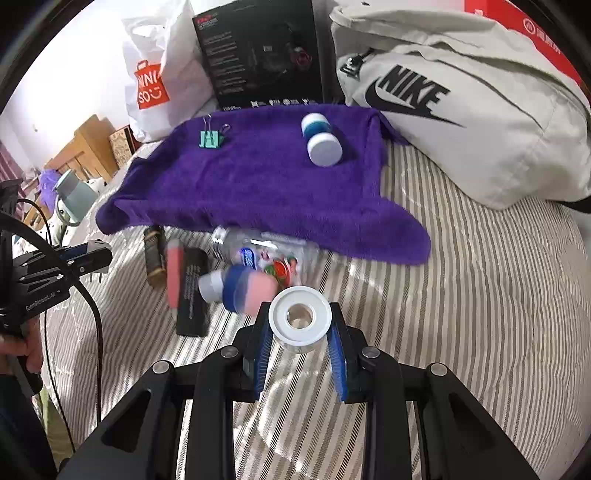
Relative to point (x=461, y=304), point (x=115, y=155) is further back by 0.478 meters.
In the real scene, point (x=153, y=92) and the white tape roll located at (x=299, y=318) are separated by 0.448 meters, point to point.
In camera coordinates, point (x=389, y=305) has a depth of 0.154 meters.
In this image, the depth of the white tape roll located at (x=299, y=318) is roughly 0.108 meters.
The picture puts point (x=321, y=81) at a depth of 0.288 meters.
Between point (x=115, y=155) and point (x=392, y=189), the distance is 0.976 meters.
In camera coordinates, point (x=282, y=370) has a depth of 0.140 meters.
